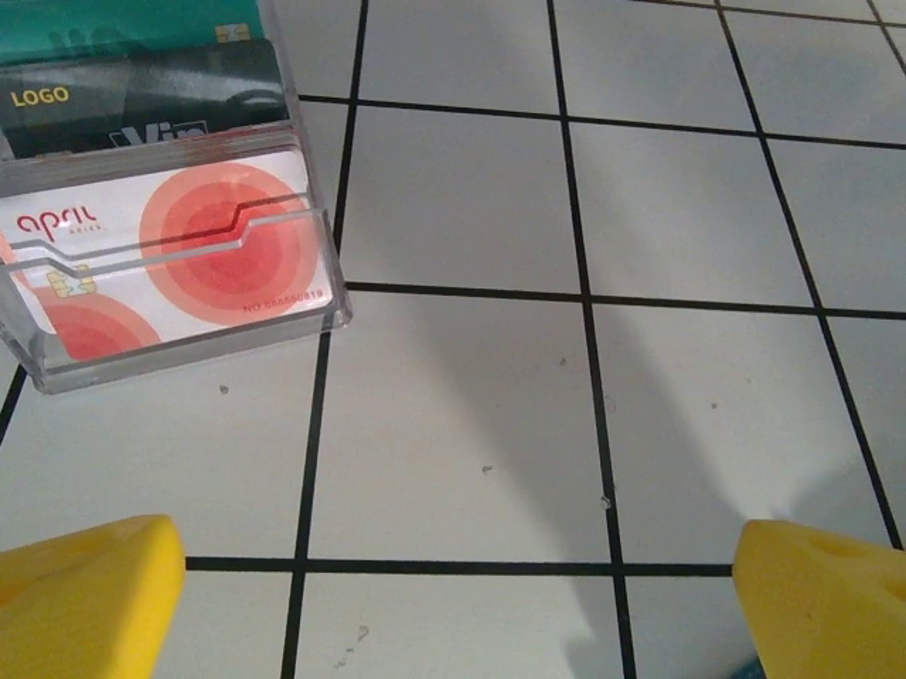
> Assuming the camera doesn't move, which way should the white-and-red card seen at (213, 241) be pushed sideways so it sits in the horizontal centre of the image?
right
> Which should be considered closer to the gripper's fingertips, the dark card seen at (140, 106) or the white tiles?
white tiles
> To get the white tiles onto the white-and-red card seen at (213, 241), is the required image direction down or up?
up
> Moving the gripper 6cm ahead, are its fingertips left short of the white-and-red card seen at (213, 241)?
Yes
